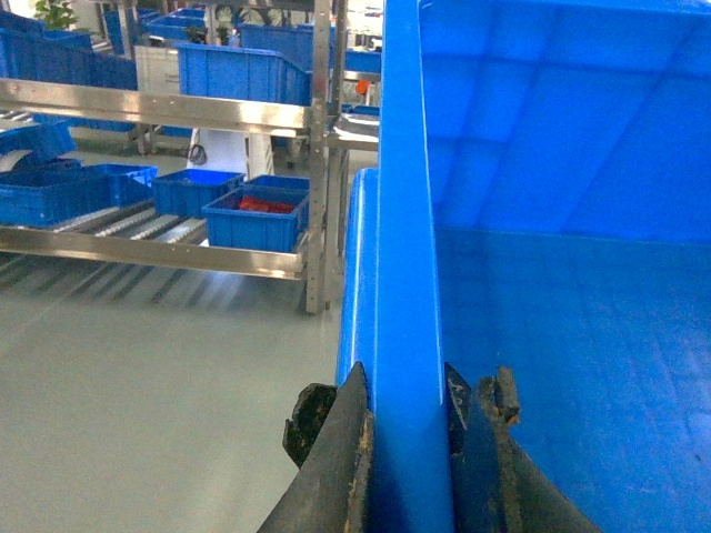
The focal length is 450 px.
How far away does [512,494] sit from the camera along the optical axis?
0.211 ft

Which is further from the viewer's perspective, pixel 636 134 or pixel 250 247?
pixel 250 247

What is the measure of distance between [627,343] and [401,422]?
25.1 cm

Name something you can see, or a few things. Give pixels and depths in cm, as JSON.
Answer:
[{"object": "box", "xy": [577, 334], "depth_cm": 28.0}]

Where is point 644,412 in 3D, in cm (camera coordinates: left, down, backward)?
(-15.8, 7.8, -25.4)

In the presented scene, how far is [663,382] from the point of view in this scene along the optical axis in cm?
26.6

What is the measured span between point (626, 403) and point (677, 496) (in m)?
0.050

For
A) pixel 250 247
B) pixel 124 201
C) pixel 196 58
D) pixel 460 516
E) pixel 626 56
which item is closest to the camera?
pixel 460 516

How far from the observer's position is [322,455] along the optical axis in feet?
0.230

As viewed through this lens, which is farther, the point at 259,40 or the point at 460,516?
the point at 259,40

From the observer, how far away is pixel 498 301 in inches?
11.36

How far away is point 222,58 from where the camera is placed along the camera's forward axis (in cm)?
142.7

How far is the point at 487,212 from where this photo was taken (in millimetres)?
307

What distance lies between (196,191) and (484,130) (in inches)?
83.67

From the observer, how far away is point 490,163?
272 mm

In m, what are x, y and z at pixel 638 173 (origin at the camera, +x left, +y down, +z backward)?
(-0.169, -0.064, -0.279)

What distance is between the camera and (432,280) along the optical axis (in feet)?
0.345

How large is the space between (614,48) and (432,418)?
20.7cm
